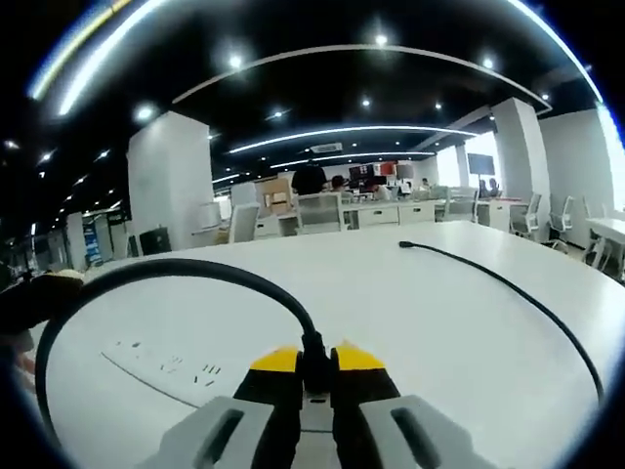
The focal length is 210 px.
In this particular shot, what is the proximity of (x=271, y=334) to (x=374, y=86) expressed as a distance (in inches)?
163.07

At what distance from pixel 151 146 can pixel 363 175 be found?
429.2 cm

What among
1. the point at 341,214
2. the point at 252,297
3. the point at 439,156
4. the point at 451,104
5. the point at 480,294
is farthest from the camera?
the point at 439,156

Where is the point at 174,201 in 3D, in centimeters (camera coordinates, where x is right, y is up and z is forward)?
(-175.4, 57.7, 209.9)

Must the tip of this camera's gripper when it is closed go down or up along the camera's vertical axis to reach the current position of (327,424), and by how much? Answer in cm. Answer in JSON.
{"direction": "down", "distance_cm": 4.2}

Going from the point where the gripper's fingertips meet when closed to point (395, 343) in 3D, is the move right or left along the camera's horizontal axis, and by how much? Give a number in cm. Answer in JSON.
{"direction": "right", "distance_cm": 5.4}

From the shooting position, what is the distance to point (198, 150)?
8.196 feet

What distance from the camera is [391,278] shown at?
271 millimetres

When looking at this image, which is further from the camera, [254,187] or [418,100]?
[418,100]

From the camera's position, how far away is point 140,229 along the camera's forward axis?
2.177m

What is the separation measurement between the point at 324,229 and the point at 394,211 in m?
0.713

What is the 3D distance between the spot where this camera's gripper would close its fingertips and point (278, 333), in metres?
0.076

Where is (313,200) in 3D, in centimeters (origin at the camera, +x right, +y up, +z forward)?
(-0.8, 43.8, 188.4)

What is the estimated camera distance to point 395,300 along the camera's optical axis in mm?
213

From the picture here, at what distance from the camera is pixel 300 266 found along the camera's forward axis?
38.7 cm

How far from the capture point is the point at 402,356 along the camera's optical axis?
129 millimetres

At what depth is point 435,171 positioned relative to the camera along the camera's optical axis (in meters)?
5.362

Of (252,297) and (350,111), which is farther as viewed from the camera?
(350,111)

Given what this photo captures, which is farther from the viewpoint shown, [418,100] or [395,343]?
[418,100]

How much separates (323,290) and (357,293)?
0.047m

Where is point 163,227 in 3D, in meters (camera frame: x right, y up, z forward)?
(-1.875, 0.258, 2.051)

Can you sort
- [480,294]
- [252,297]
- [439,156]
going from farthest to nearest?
1. [439,156]
2. [252,297]
3. [480,294]

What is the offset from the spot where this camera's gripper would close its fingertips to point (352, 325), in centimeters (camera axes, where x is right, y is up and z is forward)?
(2.4, -1.8, 5.4)

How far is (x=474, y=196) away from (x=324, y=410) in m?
2.487

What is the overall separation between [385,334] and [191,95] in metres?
3.722

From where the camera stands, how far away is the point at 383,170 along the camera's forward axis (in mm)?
5831

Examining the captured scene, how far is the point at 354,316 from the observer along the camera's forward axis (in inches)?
7.78
